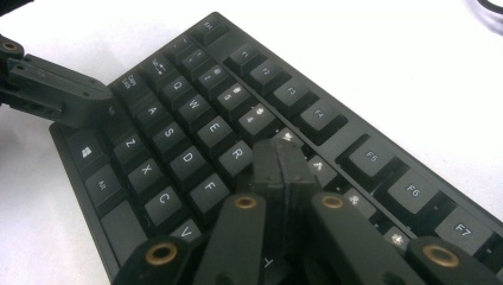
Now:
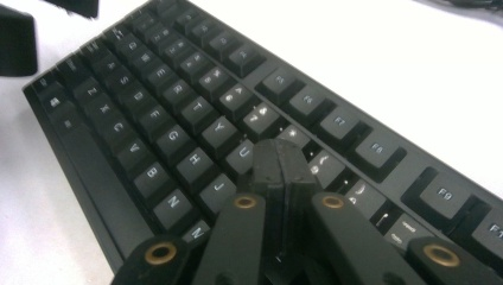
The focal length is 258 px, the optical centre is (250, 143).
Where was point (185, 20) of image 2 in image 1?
[241, 57]
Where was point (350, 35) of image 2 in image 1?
[439, 84]
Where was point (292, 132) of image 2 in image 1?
[396, 238]
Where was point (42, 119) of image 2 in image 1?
[70, 171]
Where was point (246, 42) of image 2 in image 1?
[320, 94]
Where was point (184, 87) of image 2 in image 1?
[245, 151]
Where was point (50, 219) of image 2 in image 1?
out of view
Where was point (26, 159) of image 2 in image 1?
[51, 214]
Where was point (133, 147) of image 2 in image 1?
[184, 231]
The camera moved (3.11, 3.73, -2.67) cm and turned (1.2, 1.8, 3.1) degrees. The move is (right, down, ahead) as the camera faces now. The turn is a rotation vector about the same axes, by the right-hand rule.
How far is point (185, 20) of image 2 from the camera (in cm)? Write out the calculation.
In image 1: (241, 57)
Lens distortion: small
Without the rotation = (241, 57) rotated by (-1.2, -1.8, -3.1) degrees = (228, 64)
Disparity in y = 64 − 20 = 44 px
Pixels from centre = 64 − 143 = -79 px
Depth = (focal length × move down − pixels from centre × move ahead) / disparity = (258 × 3.73 − (-79) × (-2.67)) / 44 = (962.34 − 210.93) / 44 = 751.41 / 44 = 17.1 cm
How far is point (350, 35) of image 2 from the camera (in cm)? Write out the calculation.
In image 1: (439, 84)
Lens distortion: small
Without the rotation = (439, 84) rotated by (-1.2, -1.8, -3.1) degrees = (423, 81)
Disparity in x = 423 − 350 = 73 px
Pixels from centre = 423 − 250 = 173 px
Depth = (focal length × move right − pixels from centre × move ahead) / disparity = (258 × 3.11 − 173 × (-2.67)) / 73 = (802.38 − (-461.91)) / 73 = 1264.29 / 73 = 17.3 cm
